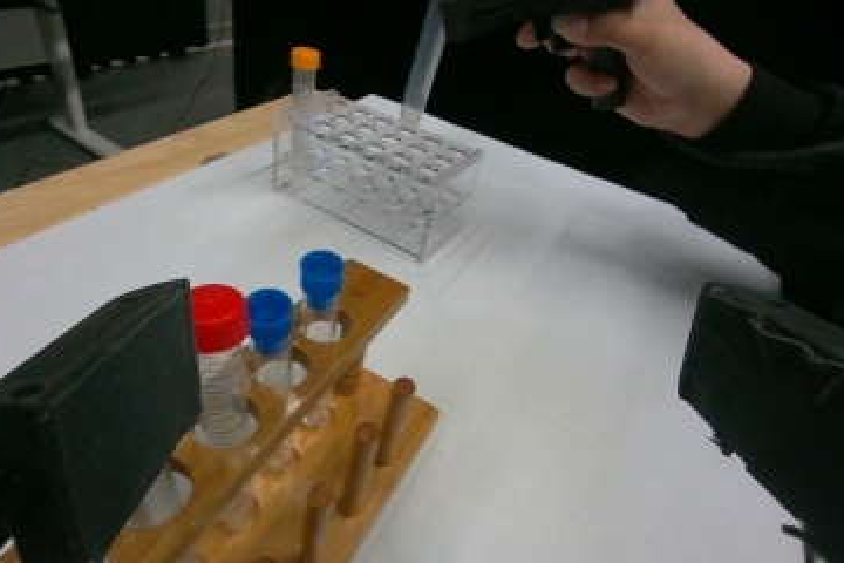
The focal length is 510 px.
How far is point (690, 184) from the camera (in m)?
0.39
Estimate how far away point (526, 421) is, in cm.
30.0
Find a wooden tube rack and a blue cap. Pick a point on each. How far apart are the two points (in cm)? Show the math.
Wooden tube rack: pixel (193, 538), depth ≈ 14.8 cm
Blue cap: pixel (268, 301), depth ≈ 16.6 cm
Difference in the image plane ≈ 7.1 cm
Depth difference = 16.6 − 14.8 = 1.8 cm
Distance = √(difference in the image plane² + depth difference²) = √(7.1² + 1.8²) = 7.3 cm
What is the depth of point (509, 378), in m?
0.32
